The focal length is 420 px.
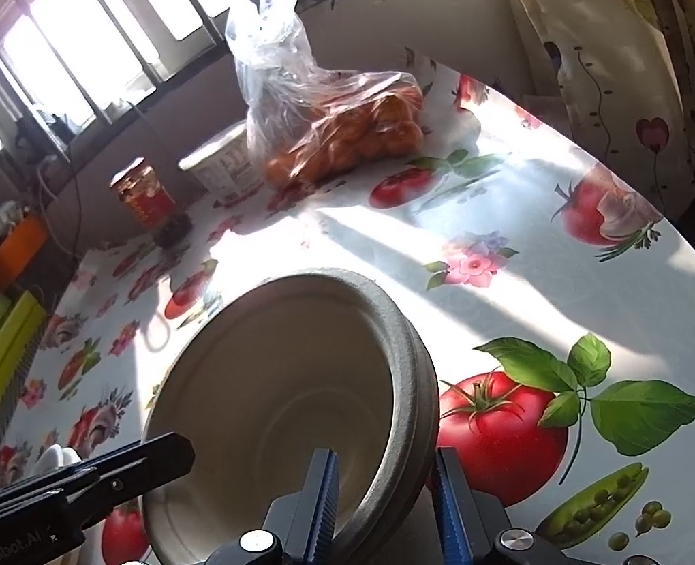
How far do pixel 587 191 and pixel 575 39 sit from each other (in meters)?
0.289

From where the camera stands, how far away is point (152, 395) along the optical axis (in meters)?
0.322

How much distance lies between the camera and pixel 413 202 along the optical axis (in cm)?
34.1

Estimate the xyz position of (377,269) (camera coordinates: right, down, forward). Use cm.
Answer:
(2.1, -0.9, 29.3)

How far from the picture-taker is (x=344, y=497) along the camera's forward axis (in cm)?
15.1

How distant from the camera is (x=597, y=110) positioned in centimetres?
40.5

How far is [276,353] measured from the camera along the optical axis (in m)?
0.191

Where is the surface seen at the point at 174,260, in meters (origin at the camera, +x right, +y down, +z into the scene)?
(-0.234, -0.037, 0.535)

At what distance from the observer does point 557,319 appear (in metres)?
0.191

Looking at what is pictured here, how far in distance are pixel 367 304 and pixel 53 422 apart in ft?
1.602

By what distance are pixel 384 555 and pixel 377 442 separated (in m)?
0.049

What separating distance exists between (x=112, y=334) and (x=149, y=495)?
1.305ft

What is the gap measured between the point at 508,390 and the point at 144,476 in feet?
0.530

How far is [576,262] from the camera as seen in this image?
21.2 cm

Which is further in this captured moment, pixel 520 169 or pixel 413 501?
pixel 520 169

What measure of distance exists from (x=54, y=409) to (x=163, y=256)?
0.269m

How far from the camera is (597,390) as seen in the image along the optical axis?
15.3 centimetres

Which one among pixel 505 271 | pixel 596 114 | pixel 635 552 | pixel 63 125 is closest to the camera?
pixel 635 552

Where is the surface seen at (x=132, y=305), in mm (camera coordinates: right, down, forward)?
(-286, 21, 506)

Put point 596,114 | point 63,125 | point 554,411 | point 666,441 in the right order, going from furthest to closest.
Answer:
point 63,125, point 596,114, point 554,411, point 666,441

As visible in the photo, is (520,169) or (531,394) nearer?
(531,394)

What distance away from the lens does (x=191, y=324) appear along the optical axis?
37.5 cm

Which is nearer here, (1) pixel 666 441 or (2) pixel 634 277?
(1) pixel 666 441
